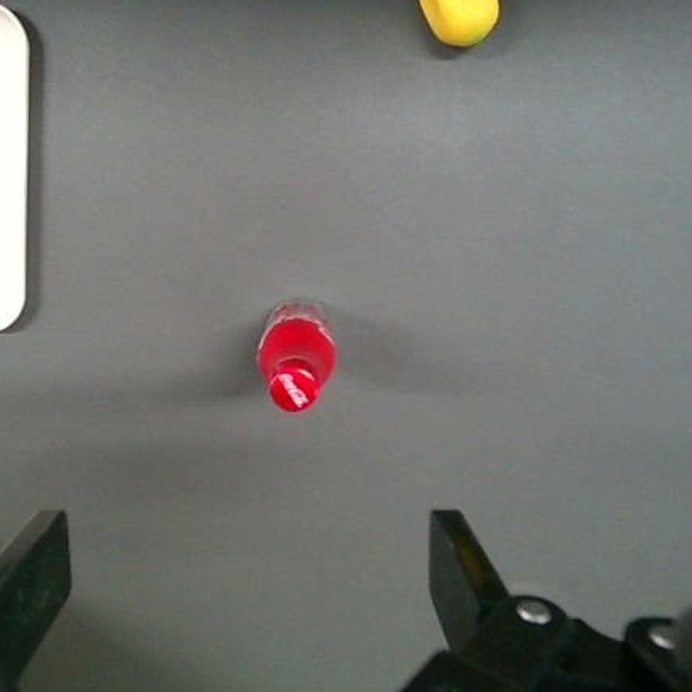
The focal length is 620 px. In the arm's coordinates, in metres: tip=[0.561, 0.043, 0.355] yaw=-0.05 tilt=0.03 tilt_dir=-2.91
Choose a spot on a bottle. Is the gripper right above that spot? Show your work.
Bottle: pixel (296, 353)
Where the gripper would land: (277, 353)
Error right in the picture: about 0.011 m
Error up in the picture: about 0.001 m
Picture right, in the arm's axes = (cos(yaw), sin(yaw)) = (cos(-0.05), sin(-0.05)) = (0.999, -0.050)
Picture up, in the arm's axes = (-sin(yaw), cos(yaw)) = (0.050, 0.999)
Move = error right * picture right + error up * picture up = 0.011 * (0.999, -0.050) + 0.001 * (0.050, 0.999) = (0.011, 0.000) m
New position = tip + move = (0.561, 0.043) + (0.011, 0.000) = (0.572, 0.043) m
Distance to move = sqrt(0.011^2 + 0.000^2) = 0.011 m
Lined up (within 0.02 m)? 0.011 < 0.02, so yes
